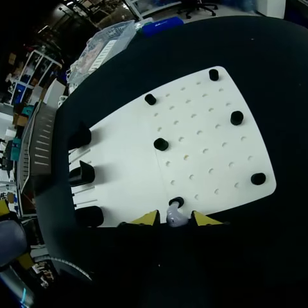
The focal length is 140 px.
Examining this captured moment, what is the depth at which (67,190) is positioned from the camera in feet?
0.798

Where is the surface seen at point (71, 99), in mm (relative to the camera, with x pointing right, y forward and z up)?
(-243, 313, 154)

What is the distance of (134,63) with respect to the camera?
0.210 m

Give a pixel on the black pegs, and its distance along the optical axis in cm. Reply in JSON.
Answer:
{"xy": [179, 201], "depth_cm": 11.9}

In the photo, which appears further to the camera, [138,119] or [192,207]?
[138,119]

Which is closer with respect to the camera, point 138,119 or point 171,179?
point 171,179

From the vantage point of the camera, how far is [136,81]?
194mm

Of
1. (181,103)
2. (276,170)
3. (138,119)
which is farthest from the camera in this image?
(138,119)

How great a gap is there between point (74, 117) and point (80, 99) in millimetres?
44

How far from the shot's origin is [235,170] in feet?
0.353

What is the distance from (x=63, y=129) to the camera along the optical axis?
29.4 centimetres

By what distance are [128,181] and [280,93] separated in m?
0.217

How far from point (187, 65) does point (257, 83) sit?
99 millimetres

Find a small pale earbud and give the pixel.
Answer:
[177, 218]

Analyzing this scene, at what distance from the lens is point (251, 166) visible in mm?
101

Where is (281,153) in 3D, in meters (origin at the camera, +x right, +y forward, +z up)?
(0.127, 0.092, 0.003)

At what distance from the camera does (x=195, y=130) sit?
13.1 cm

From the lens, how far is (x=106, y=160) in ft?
0.595

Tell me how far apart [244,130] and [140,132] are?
0.378 feet
